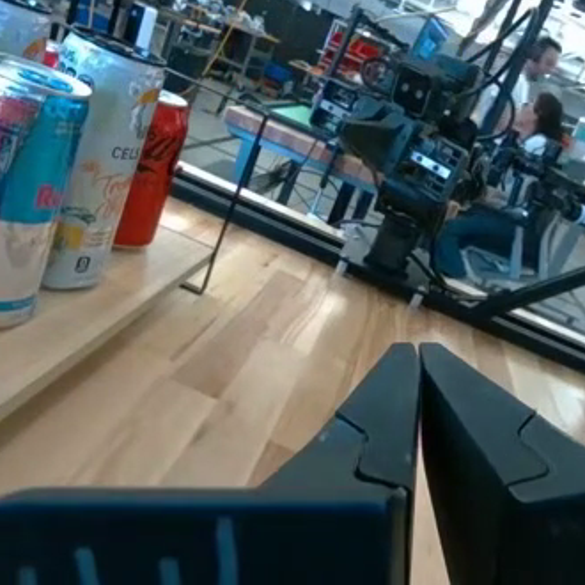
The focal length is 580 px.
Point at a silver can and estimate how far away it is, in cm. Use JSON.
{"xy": [117, 70], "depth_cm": 31.9}
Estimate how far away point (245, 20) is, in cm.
442.0
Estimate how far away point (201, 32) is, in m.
4.446
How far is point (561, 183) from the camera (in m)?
1.858
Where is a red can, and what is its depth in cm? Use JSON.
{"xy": [163, 142], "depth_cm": 42.7}
